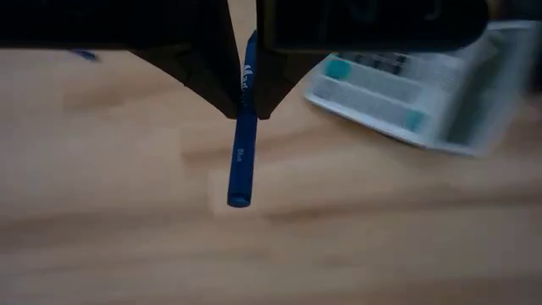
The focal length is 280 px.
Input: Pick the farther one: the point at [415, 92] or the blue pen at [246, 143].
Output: Given the point at [415, 92] and the blue pen at [246, 143], the farther one from the lens is the point at [415, 92].
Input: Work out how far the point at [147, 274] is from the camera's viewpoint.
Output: The range from the camera to the point at [147, 274] is 0.245 m.
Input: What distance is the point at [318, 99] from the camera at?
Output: The camera is separated from the point at [318, 99] by 0.245 m.
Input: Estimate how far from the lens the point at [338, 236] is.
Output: Measured from the camera, the point at [338, 236] is 0.226 m away.
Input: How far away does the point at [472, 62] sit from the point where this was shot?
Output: The photo places the point at [472, 62] at a depth of 0.212 m.
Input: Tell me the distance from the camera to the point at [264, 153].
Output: The depth of the point at [264, 153] is 0.255 m.
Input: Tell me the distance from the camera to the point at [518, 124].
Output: The estimated depth of the point at [518, 124] from the camera is 0.223 m.
